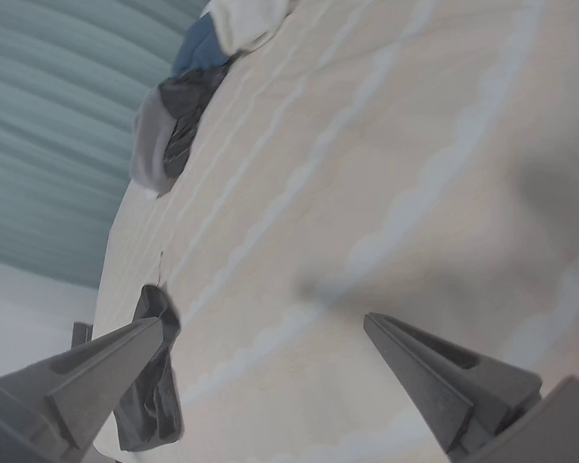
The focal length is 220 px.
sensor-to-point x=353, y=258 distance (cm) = 11.8
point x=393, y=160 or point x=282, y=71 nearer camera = point x=393, y=160
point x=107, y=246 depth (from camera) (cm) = 120.2
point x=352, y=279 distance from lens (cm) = 11.5
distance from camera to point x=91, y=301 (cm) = 195.8
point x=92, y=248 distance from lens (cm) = 170.7
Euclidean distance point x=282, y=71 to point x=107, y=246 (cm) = 158.8
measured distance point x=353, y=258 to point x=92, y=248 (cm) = 254.3
